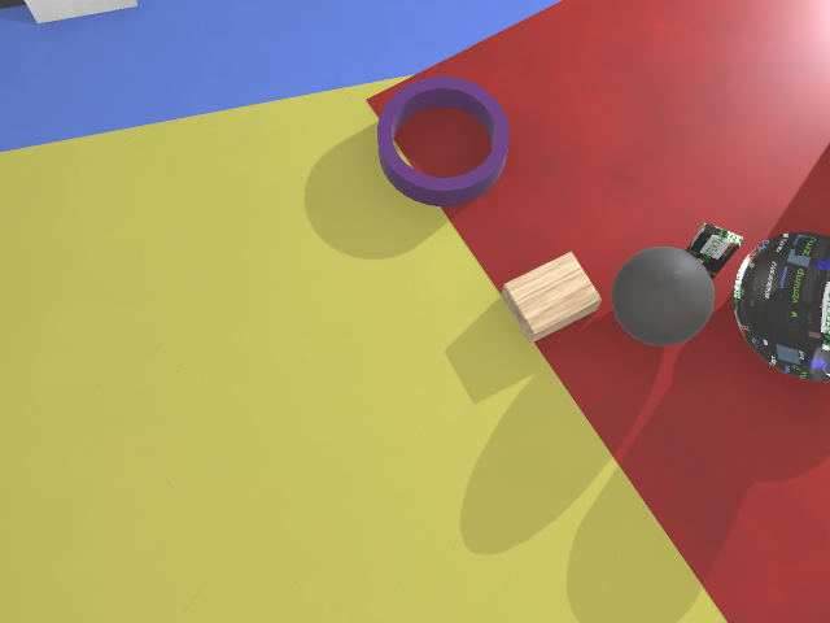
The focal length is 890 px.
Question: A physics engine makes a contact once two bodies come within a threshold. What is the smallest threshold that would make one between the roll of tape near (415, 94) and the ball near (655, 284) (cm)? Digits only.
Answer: 11.5

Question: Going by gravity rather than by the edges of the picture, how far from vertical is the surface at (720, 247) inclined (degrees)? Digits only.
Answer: 1

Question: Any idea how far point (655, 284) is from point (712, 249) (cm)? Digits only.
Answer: 6.0

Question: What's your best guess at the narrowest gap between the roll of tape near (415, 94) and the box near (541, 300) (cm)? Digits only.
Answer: 7.6

